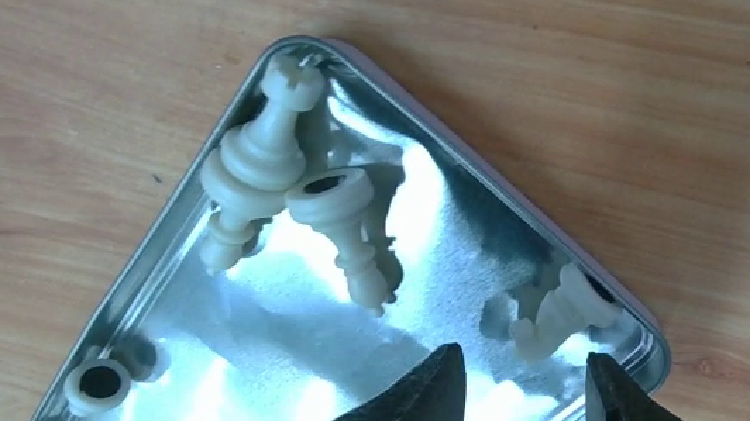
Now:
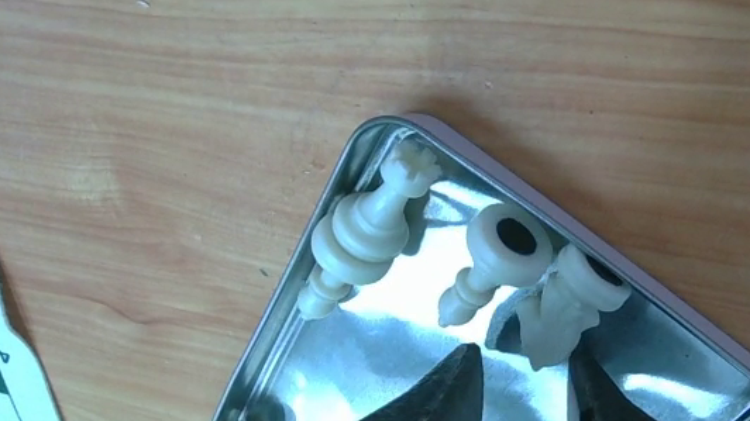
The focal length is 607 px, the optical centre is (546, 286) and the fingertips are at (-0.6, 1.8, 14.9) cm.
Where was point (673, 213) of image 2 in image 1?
[604, 136]
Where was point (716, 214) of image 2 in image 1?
[645, 140]
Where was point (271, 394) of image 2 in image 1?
[140, 331]
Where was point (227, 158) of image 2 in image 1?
[119, 41]
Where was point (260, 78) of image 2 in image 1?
out of view
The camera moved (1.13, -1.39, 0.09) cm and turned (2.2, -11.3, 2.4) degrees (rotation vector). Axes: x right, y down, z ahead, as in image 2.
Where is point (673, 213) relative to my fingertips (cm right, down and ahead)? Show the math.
In image 1: (604, 136)
Lens distortion: small
Without the rotation = (604, 136) rotated by (-2.2, 11.3, -2.4) degrees = (721, 150)
Disparity in y = 150 - 213 = -63 px
Pixels from centre = 150 - 286 = -136 px
Depth = (focal length · move down - pixels from centre · move ahead) / disparity = (607 · (-1.39) - (-136) · 0.09) / (-63) = (-843.73 - (-12.24)) / (-63) = -831.49 / (-63) = 13.2 cm
Right of the camera = (x - centre x) · depth / focal length = (673 - 546) · 13.2 / 607 = 2.8 cm
Down from the camera = (y - centre y) · depth / focal length = (213 - 286) · 13.2 / 607 = -1.6 cm
Offset = (right, down, depth) - fingertips = (2.8, -1.6, 13.2) - (-0.6, 1.8, 14.9) = (3.4, -3.4, -1.7) cm
Between the fingers? no
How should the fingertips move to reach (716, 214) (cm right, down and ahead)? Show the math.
In image 1: (645, 140)
Lens distortion: small
Without the rotation = (645, 140) rotated by (-2.2, 11.3, -2.4) degrees = (766, 151)
Disparity in y = 151 - 214 = -63 px
Pixels from centre = 151 - 286 = -135 px
Depth = (focal length · move down - pixels from centre · move ahead) / disparity = (607 · (-1.39) - (-135) · 0.09) / (-63) = (-843.73 - (-12.15)) / (-63) = -831.58 / (-63) = 13.2 cm
Right of the camera = (x - centre x) · depth / focal length = (716 - 546) · 13.2 / 607 = 3.7 cm
Down from the camera = (y - centre y) · depth / focal length = (214 - 286) · 13.2 / 607 = -1.6 cm
Offset = (right, down, depth) - fingertips = (3.7, -1.6, 13.2) - (-0.6, 1.8, 14.9) = (4.3, -3.4, -1.7) cm
Between the fingers? no
